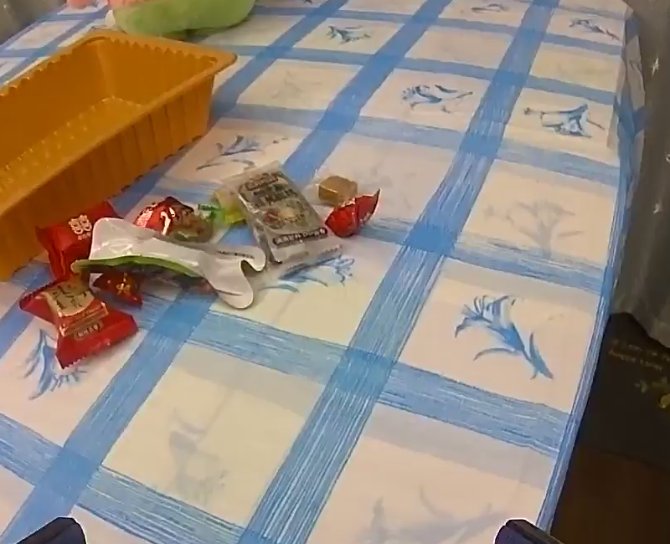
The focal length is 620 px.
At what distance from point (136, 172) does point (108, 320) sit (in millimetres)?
163

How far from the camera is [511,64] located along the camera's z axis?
1.788 ft

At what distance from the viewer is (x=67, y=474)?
0.294 metres

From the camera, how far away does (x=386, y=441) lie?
11.41 inches

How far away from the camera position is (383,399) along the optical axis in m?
0.308

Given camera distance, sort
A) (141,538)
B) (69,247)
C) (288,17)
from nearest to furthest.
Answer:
(141,538) < (69,247) < (288,17)

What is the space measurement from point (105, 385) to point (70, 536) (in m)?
0.242

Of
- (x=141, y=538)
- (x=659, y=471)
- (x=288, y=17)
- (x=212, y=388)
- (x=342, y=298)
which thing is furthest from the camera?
(x=659, y=471)

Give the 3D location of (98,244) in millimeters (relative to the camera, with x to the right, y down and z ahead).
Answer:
(-151, -21, 385)

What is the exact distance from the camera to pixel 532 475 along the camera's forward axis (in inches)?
10.46

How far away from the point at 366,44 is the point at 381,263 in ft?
1.042

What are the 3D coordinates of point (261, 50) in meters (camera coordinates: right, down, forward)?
(-0.072, -0.232, 0.620)

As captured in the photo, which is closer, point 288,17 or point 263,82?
point 263,82

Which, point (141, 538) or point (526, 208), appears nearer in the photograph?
point (141, 538)

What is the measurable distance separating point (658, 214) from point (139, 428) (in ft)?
3.234

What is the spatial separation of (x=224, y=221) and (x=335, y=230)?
3.03 inches

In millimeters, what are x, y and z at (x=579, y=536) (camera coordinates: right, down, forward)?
(434, 442, 960)

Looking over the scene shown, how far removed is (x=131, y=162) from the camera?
1.511 ft

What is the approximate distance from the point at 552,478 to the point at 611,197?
0.224 meters

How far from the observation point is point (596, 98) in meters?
0.492

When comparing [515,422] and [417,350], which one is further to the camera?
[417,350]

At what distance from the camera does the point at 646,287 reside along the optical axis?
44.26 inches

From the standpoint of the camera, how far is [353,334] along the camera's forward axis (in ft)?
1.120
